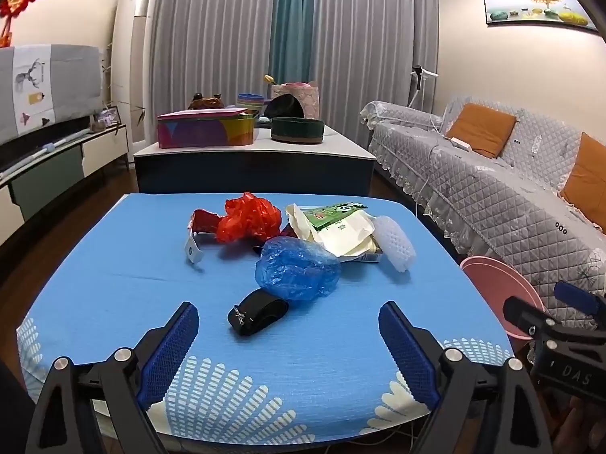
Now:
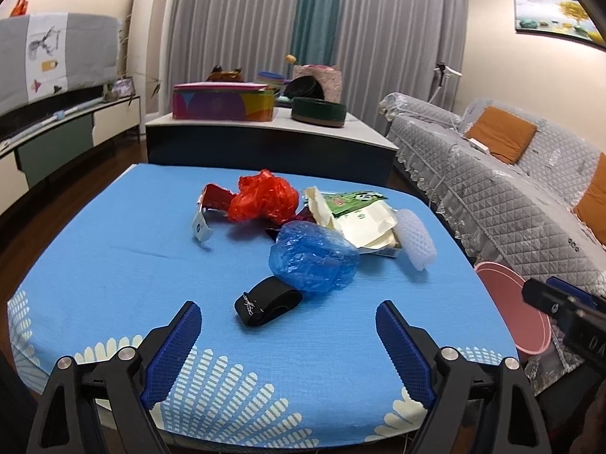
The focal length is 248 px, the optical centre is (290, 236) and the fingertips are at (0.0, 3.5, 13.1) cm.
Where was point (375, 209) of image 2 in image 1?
[355, 219]
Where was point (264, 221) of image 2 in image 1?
[251, 240]
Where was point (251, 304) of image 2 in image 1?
[242, 315]
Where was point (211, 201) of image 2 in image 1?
[201, 225]
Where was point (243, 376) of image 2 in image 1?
[240, 380]
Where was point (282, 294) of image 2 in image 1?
[268, 304]
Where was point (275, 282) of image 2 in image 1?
[262, 294]
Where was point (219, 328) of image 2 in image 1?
[215, 339]
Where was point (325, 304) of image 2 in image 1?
[311, 311]
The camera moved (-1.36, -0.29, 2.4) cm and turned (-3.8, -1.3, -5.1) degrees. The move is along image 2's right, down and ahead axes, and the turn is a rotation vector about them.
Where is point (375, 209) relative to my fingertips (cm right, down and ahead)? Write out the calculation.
Same point in image 1: (355, 219)
Lens distortion: too large to triangulate
Depth by eye ≈ 34.5 cm
Right of the camera ≈ 12.5 cm
Down from the camera ≈ -3.9 cm
Offset = (right, down, depth) - fingertips = (12.5, -3.9, 34.5) - (0.0, 3.5, 13.1) = (12.5, -7.4, 21.4) cm
Between the fingers? no
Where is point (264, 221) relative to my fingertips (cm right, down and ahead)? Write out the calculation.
Same point in image 1: (251, 240)
Lens distortion: small
With the camera's turn undone = (251, 240) rotated by (3.8, 1.3, 5.1) degrees = (257, 220)
Disparity in x = 257 - 264 = -7 px, too small to triangulate
Depth by eye ≈ 36.8 cm
Right of the camera = (x - centre x) × depth / focal length = (264 - 290) × 36.8 / 248 = -3.9 cm
Down from the camera = (y - centre y) × depth / focal length = (221 - 236) × 36.8 / 248 = -2.2 cm
Offset = (right, down, depth) - fingertips = (-3.9, -2.2, 36.8) - (0.0, 3.5, 13.1) = (-3.9, -5.7, 23.7) cm
Between the fingers? no
